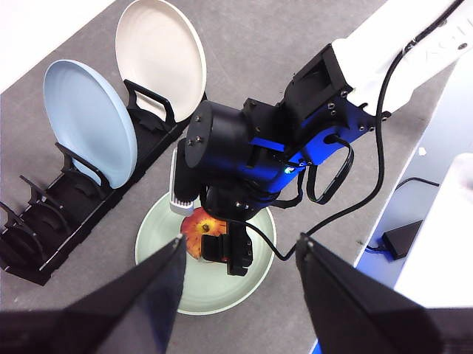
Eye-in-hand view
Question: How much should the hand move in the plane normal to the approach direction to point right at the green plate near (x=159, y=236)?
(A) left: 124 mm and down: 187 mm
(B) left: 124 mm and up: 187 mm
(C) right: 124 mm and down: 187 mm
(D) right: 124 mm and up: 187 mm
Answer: A

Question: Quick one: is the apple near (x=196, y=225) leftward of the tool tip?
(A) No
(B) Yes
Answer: B

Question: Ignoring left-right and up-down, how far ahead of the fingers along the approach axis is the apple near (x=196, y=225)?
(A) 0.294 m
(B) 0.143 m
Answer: A

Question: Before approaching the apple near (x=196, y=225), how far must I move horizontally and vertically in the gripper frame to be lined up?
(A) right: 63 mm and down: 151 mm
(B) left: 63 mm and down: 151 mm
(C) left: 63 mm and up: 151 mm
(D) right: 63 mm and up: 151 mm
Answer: B

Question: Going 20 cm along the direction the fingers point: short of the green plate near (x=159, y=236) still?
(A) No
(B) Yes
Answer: B

